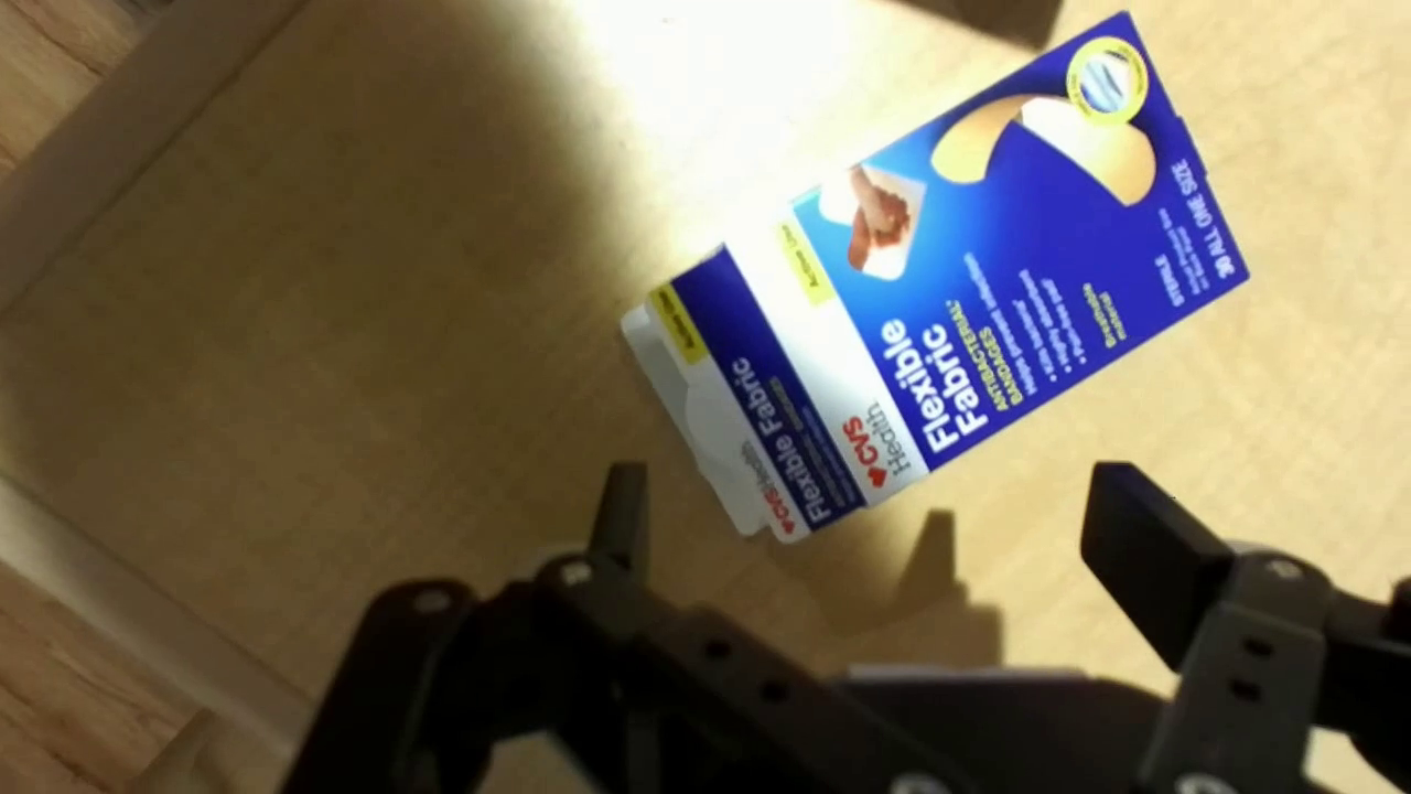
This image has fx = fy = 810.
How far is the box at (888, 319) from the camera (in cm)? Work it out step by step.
Physical span ≈ 13.5 cm
Edge pixels: (685, 436), (1194, 145)
Span in pixels = √((1194 - 685)² + (436 - 145)²) = 586 px
Distance from the camera = focal length · physical span / span in pixels = 810 · 13.5 / 586 = 18.7 cm
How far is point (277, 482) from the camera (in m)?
0.20
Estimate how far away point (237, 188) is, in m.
0.19
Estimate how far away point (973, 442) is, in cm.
18.7
